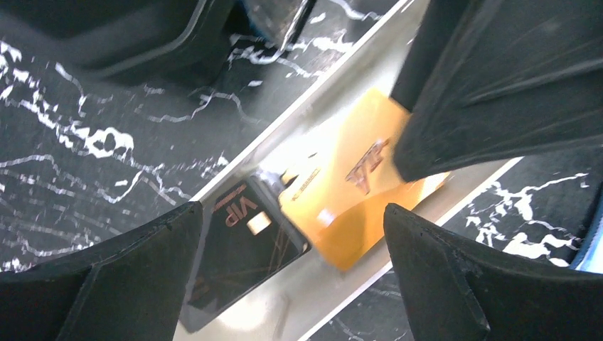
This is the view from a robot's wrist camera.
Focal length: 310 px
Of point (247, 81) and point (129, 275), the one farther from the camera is point (247, 81).
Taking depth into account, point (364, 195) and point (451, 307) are 94 millimetres apart.
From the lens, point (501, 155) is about 102 millimetres away.
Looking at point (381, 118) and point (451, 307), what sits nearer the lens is point (451, 307).
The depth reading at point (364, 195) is 176 millimetres.
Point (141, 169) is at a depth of 256 millimetres.
